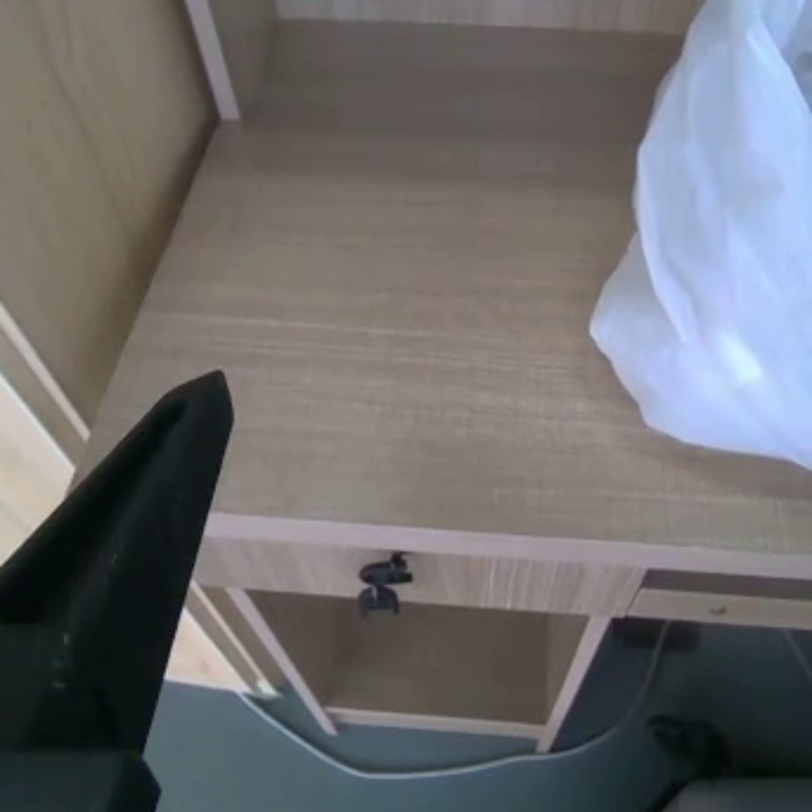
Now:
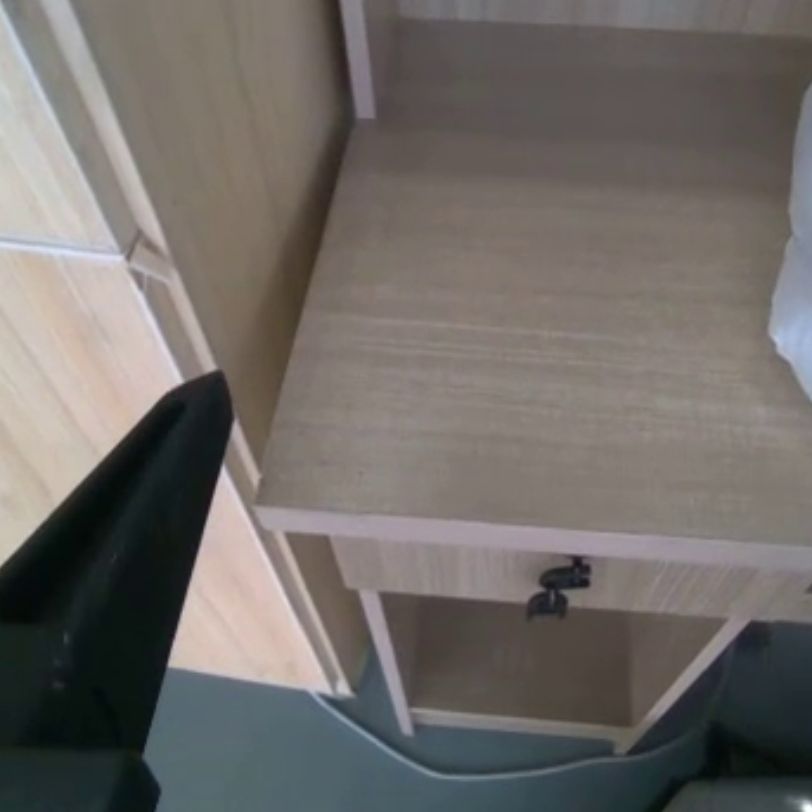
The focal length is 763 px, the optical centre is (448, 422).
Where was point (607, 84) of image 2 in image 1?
[477, 84]
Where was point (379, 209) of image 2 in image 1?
[231, 209]
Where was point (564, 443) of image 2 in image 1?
[380, 438]
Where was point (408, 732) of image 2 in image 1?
[331, 732]
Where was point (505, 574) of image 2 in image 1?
[335, 569]
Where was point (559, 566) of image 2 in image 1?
[377, 562]
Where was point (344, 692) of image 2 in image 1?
[268, 692]
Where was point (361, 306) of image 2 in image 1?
[198, 305]
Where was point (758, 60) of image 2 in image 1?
[632, 59]
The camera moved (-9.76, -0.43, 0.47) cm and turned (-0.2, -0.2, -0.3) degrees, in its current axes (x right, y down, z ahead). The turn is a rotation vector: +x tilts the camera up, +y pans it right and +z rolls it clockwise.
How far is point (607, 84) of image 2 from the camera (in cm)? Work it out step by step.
In image 1: (477, 84)
Lens distortion: small
Corrected for the turn = (477, 84) rotated by (0.2, 0.2, 0.3) degrees = (481, 81)
Shift in x = 481 - 607 = -126 px
Pixels from centre = 481 - 448 = 33 px
Depth = (focal length * move right - pixels from centre * move ahead) / shift = (763 * (-9.76) - 33 * 0.47) / (-126) = (-7446.88 - 15.51) / (-126) = -7462.39 / (-126) = 59.2 cm
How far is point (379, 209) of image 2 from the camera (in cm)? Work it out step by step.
In image 1: (231, 209)
Lens distortion: small
Corrected for the turn = (231, 209) rotated by (0.2, 0.2, 0.3) degrees = (235, 205)
Shift in x = 235 - 379 = -144 px
Pixels from centre = 235 - 448 = -213 px
Depth = (focal length * move right - pixels from centre * move ahead) / shift = (763 * (-9.76) - (-213) * 0.47) / (-144) = (-7446.88 - (-100.11)) / (-144) = -7346.77 / (-144) = 51.0 cm
